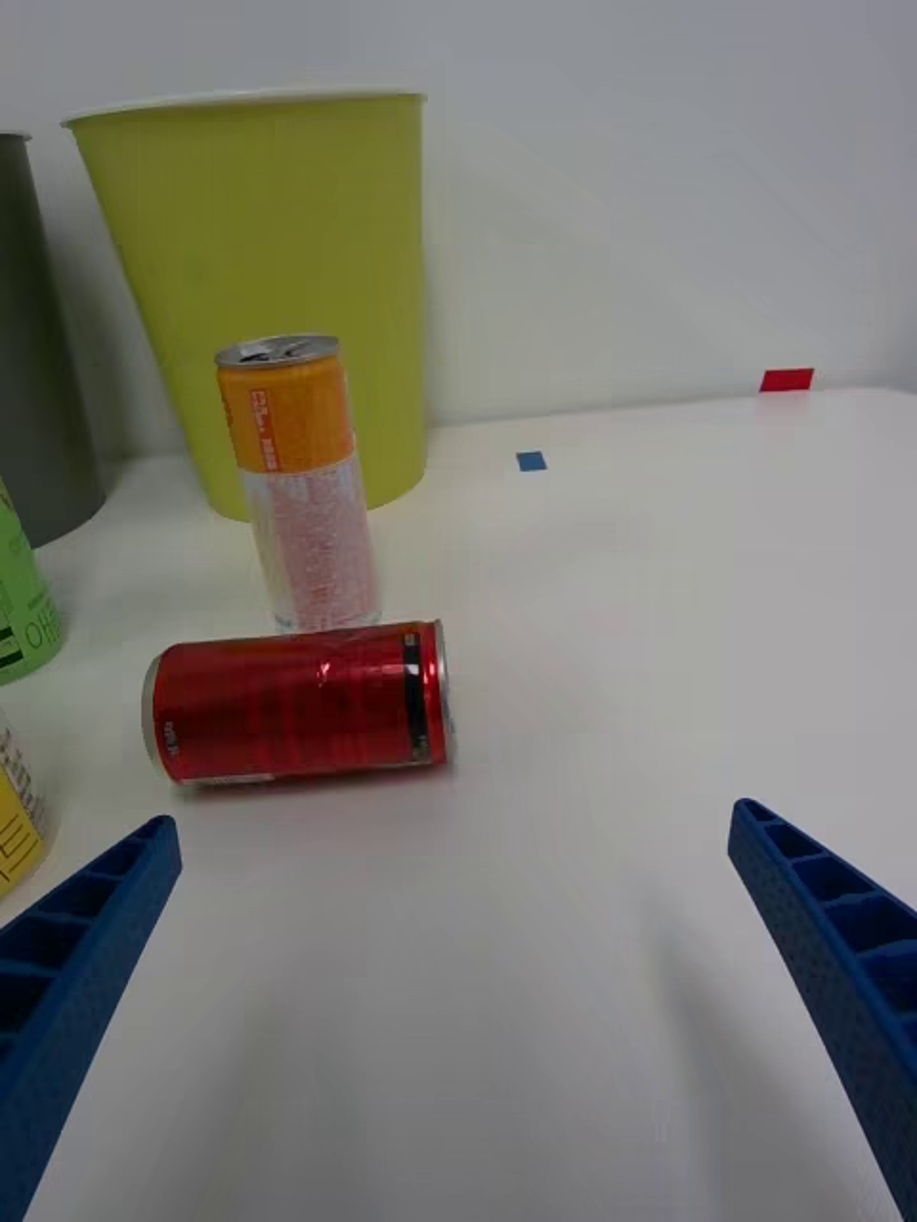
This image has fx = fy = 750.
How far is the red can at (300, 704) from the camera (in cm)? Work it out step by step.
True span: about 10.3 cm
Edges: (142, 719), (448, 691)
Apparent span = sqrt((448 - 142)^2 + (719 - 691)^2) = 307 px
Distance from the camera = focal length * true span / apparent span = 750 * 10.3 / 307 = 25.2 cm
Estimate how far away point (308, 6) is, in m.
0.478
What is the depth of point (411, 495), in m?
0.513
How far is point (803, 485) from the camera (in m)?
0.477
